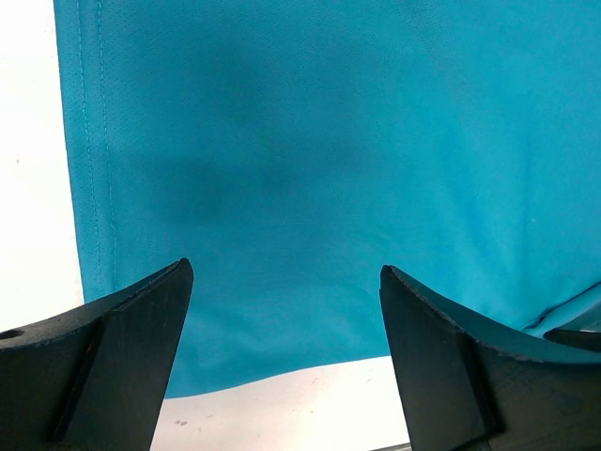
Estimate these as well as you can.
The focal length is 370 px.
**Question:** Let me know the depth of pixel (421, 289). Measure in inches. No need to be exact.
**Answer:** 4 inches

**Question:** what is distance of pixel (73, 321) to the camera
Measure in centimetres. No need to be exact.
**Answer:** 8 centimetres

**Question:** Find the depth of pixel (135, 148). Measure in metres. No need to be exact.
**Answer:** 0.18 metres

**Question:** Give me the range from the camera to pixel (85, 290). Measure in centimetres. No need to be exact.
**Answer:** 20 centimetres

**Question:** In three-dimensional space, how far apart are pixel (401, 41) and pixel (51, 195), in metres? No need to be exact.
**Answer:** 0.20 metres

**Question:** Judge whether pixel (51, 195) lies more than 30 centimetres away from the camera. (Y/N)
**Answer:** N

